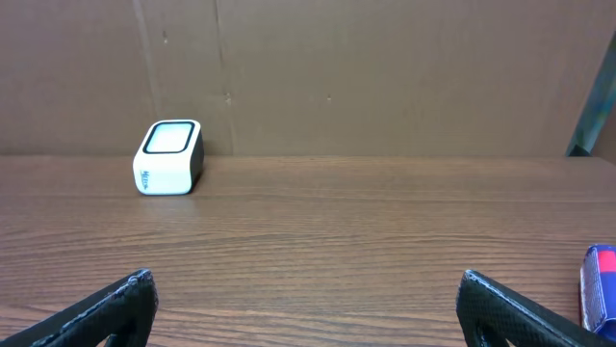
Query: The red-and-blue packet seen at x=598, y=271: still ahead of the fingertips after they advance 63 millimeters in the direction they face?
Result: yes
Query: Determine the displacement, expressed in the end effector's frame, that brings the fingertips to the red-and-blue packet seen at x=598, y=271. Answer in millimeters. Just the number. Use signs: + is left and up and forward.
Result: (-269, -130, 152)
